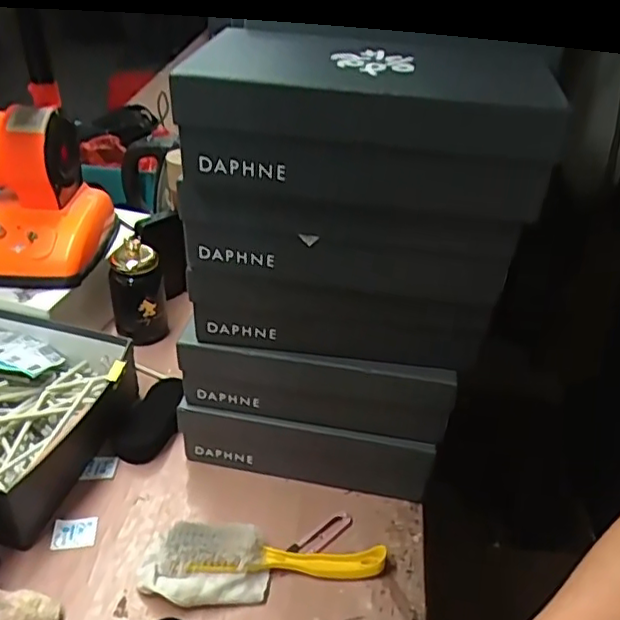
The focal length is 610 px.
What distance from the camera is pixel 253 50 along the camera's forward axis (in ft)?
1.859

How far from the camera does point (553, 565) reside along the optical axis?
102.6 cm

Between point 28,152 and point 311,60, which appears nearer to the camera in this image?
point 311,60

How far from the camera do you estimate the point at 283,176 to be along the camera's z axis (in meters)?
0.492

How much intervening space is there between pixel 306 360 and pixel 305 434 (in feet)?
0.353

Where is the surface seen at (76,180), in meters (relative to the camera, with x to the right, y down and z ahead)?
(-0.335, -0.186, 0.878)

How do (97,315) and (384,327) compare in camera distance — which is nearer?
(384,327)

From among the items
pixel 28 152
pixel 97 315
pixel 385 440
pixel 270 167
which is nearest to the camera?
pixel 270 167

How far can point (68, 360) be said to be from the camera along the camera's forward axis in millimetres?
836

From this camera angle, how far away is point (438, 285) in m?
0.548

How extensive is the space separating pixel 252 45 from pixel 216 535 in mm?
486

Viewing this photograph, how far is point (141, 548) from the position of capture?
65.9cm

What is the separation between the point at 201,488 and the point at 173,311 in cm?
28.4

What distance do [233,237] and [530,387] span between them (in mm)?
687

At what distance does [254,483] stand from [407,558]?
0.668 feet

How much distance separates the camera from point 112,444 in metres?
0.743

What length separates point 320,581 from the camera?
0.636 m

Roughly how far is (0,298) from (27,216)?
11.7 centimetres

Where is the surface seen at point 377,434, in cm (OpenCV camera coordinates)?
(7.4, 13.7, 67.4)

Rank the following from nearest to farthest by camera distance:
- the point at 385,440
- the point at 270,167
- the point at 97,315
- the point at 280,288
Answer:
1. the point at 270,167
2. the point at 280,288
3. the point at 385,440
4. the point at 97,315

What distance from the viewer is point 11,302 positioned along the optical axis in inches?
32.34

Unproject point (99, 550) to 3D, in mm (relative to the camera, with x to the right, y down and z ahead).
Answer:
(-226, 258, 657)
